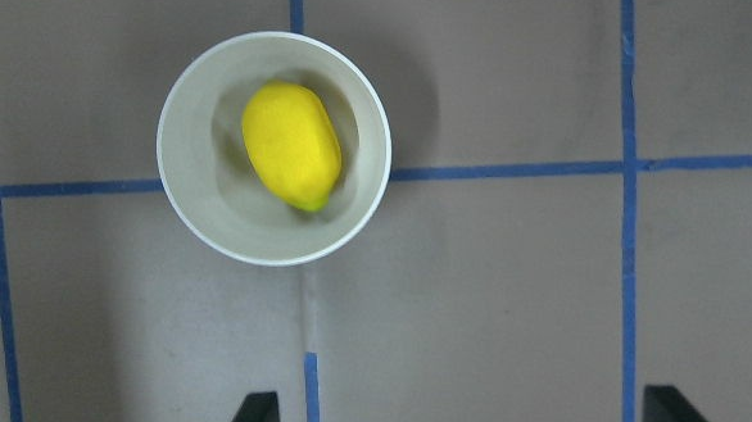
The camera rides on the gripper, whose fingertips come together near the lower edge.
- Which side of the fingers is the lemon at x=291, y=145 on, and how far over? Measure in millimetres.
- 93 mm left.
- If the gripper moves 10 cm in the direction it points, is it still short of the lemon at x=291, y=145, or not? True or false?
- True.
